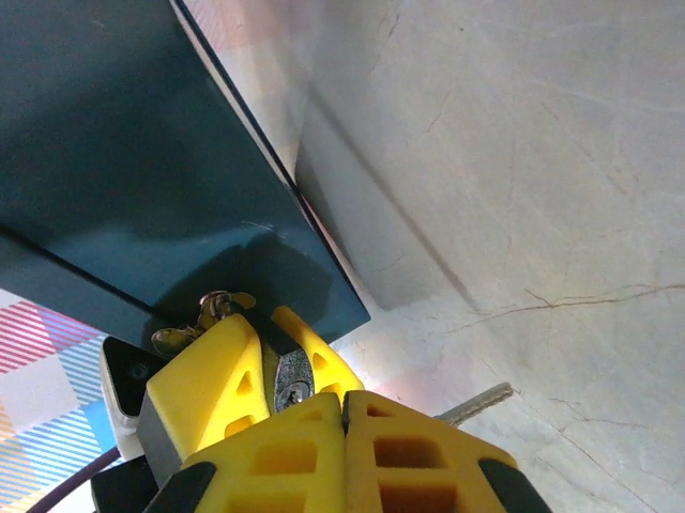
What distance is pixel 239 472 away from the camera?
0.203 feet

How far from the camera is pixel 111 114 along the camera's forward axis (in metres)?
0.088

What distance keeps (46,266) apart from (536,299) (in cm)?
12.1

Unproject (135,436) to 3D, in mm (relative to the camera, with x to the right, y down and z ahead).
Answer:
(-86, 76, 176)

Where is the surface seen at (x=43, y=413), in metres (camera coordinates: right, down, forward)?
(-0.424, 0.224, 0.600)

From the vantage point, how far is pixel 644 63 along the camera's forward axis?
0.191ft

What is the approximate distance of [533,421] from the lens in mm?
121

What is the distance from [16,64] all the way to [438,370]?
0.164 meters

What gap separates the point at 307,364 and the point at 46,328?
2.105 feet

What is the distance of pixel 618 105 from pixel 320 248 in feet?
0.351

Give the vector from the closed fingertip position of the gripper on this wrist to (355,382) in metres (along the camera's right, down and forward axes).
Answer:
(0.005, 0.006, 0.046)

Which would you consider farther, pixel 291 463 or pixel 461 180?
pixel 461 180

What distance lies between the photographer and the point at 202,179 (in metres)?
0.111

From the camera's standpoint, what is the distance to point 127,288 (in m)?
0.126

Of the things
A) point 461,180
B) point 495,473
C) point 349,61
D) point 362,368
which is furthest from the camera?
point 362,368

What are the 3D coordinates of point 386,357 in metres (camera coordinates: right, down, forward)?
(0.028, 0.057, 0.242)

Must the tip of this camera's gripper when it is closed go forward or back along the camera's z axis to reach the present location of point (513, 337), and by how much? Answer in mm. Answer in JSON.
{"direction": "forward", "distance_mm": 21}

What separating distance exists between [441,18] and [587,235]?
2.21 inches

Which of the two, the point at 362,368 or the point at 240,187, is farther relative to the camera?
the point at 362,368

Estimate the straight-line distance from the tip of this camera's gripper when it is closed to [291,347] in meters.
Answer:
0.028

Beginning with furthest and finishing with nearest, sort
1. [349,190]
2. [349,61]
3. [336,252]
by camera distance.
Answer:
[336,252] → [349,190] → [349,61]

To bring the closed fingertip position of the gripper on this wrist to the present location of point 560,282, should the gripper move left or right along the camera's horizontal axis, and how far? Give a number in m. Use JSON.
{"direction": "right", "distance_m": 0.046}

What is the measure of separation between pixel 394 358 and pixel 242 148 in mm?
156

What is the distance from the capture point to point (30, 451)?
0.595 m

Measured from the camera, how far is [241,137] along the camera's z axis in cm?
10.6

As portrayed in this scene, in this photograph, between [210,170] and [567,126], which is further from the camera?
[210,170]

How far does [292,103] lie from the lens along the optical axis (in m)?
0.222
